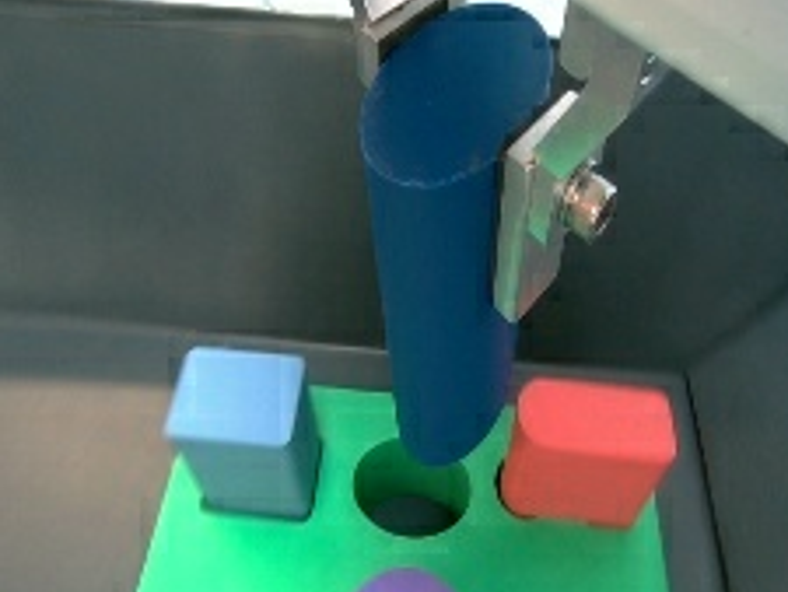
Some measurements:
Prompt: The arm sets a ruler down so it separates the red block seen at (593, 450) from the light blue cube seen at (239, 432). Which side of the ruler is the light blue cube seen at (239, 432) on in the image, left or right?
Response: Left.

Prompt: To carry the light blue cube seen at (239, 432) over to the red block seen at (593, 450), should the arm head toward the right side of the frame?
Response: Yes.

